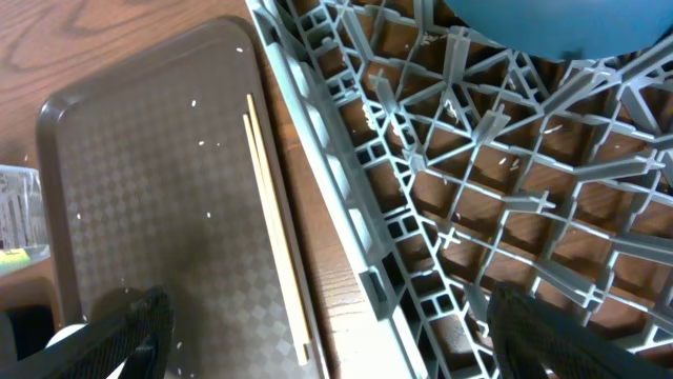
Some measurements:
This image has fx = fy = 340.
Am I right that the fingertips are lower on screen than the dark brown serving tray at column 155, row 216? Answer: Yes.
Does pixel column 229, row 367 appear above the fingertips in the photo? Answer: No.
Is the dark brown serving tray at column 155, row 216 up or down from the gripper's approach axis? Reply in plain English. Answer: In the gripper's frame, pointing straight at the dark brown serving tray at column 155, row 216 requires the gripper to move down.
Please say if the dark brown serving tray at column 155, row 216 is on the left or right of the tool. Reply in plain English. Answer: Relative to my fingers, the dark brown serving tray at column 155, row 216 is on my left.
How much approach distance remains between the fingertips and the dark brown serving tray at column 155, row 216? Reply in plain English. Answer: In the pointing direction, the distance still to close between the jaws and the dark brown serving tray at column 155, row 216 is 24.5 cm.
